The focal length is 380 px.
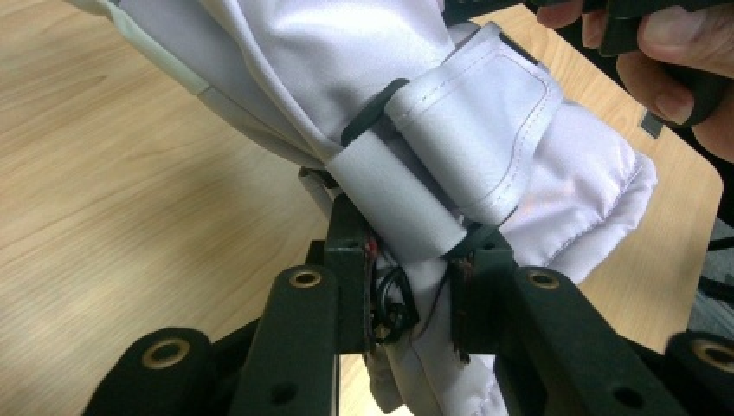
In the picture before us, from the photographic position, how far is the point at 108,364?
0.173 metres

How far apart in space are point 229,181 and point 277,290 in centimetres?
17.7

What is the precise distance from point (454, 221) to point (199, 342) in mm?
53

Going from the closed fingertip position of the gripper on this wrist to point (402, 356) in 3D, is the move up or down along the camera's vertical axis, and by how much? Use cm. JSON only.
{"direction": "down", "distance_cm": 2.8}

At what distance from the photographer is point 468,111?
7.8cm

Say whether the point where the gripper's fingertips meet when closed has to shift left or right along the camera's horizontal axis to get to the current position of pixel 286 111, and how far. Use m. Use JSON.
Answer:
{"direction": "left", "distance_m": 0.028}

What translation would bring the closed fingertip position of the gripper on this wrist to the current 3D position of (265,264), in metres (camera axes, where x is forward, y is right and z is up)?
(0.101, -0.067, -0.024)

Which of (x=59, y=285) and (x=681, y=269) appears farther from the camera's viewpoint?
(x=681, y=269)

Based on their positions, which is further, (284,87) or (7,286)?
(7,286)

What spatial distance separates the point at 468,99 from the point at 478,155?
1.3 cm

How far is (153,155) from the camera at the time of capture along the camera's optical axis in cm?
22.2

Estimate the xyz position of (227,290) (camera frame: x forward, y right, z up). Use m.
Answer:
(0.202, -0.075, -0.044)

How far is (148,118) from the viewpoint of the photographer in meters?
0.231

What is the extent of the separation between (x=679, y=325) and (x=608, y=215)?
252mm

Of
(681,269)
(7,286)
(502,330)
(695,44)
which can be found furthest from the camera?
(681,269)

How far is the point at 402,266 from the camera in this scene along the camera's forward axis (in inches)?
3.44

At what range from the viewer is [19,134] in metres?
0.205

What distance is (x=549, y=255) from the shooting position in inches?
3.87

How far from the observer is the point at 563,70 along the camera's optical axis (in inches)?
14.90

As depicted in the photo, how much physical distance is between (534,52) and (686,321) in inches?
10.70

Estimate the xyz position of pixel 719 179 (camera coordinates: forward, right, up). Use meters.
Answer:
(0.380, 0.359, 0.030)

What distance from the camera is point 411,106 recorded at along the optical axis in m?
0.076

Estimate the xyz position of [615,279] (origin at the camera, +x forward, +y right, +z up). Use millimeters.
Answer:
(285, 189, -55)

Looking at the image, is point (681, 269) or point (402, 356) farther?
point (681, 269)

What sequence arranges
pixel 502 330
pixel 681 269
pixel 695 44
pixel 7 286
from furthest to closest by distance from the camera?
pixel 681 269, pixel 7 286, pixel 695 44, pixel 502 330

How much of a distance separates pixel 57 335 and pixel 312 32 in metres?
0.188

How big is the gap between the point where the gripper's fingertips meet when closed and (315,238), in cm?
12.4
